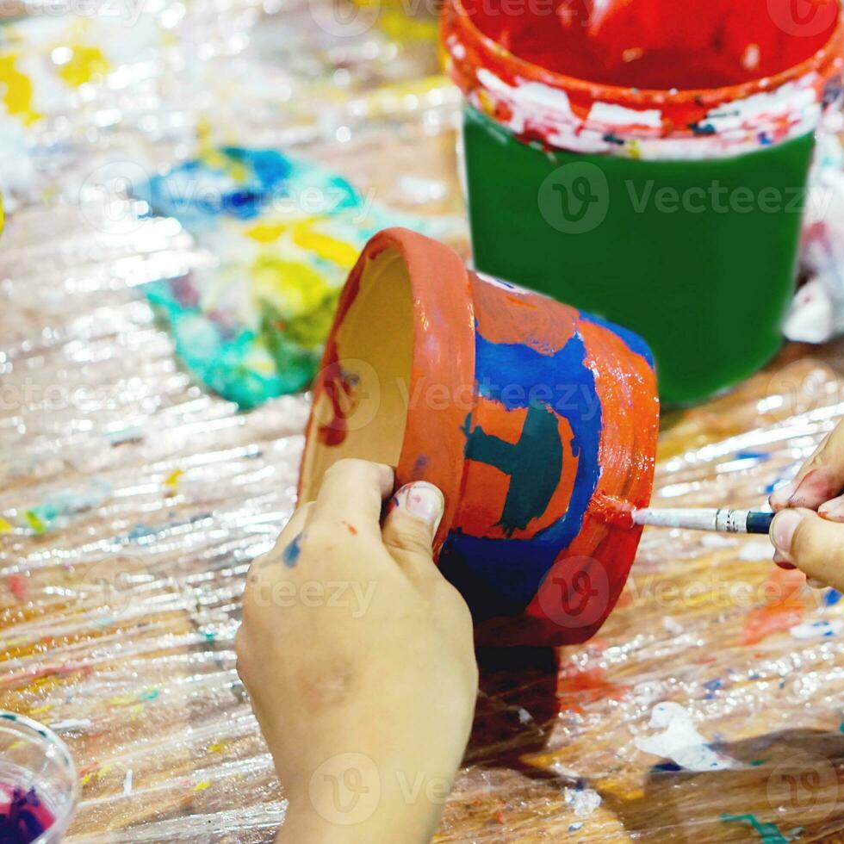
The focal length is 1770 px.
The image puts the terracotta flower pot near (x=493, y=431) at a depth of 0.513 m.
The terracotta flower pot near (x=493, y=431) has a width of 0.112 m.
